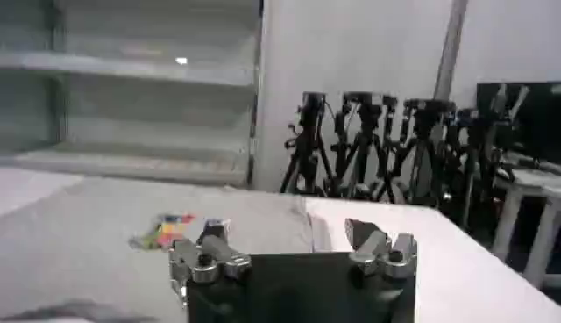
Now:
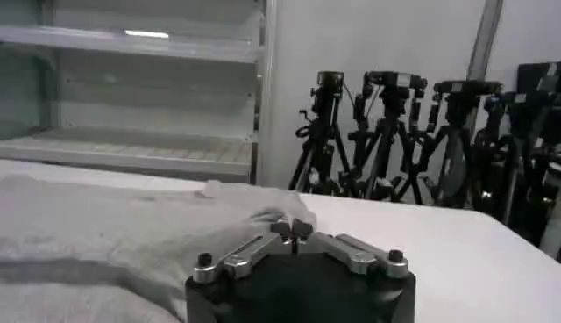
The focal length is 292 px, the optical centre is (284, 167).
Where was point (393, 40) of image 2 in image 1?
[369, 62]
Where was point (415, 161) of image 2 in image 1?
[389, 168]
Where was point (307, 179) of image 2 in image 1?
[295, 185]
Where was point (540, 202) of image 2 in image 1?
[492, 201]
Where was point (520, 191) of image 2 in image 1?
[476, 193]
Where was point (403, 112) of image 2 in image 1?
[377, 126]
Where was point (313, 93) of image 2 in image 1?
[299, 110]
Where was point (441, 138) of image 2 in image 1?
[410, 148]
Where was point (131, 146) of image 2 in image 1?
[138, 158]
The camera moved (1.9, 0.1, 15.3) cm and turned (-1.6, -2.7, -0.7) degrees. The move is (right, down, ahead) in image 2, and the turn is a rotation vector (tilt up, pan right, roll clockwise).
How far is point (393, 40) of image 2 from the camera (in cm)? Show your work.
Match in image 1: (369, 62)
Lens distortion: small
Corrected for the turn = (369, 62) rotated by (1.6, 2.7, 0.7) degrees = (387, 52)
Parallax in y = 52 - 40 = 12 px
Pixels from centre = 52 - 167 = -115 px
Depth = (focal length * move down - pixels from centre * move ahead) / parallax = (292 * 0.1 - (-115) * 15.3) / 12 = (29.2 - (-1759.5)) / 12 = 1788.7 / 12 = 149.1 cm
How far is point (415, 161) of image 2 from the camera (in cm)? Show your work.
Match in image 1: (389, 168)
Lens distortion: small
Corrected for the turn = (389, 168) rotated by (1.6, 2.7, 0.7) degrees = (405, 161)
Parallax in x = 405 - 415 = -10 px
Pixels from centre = 405 - 284 = 121 px
Depth = (focal length * move right - pixels from centre * move ahead) / parallax = (292 * 1.9 - 121 * 15.3) / (-10) = (554.8 - 1851.3) / (-10) = -1296.5 / (-10) = 129.7 cm
